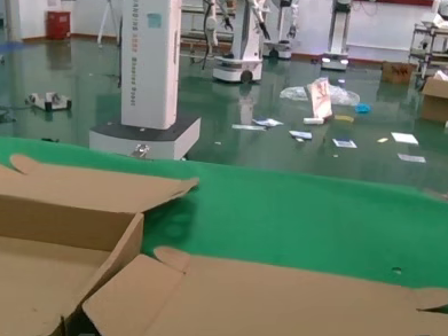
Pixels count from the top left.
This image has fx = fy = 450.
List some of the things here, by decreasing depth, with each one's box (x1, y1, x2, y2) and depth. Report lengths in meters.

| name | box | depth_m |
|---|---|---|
| red box | [46, 11, 71, 40] | 6.744 |
| brown cardboard box | [382, 62, 415, 85] | 6.072 |
| clear plastic bag | [280, 85, 361, 107] | 4.983 |

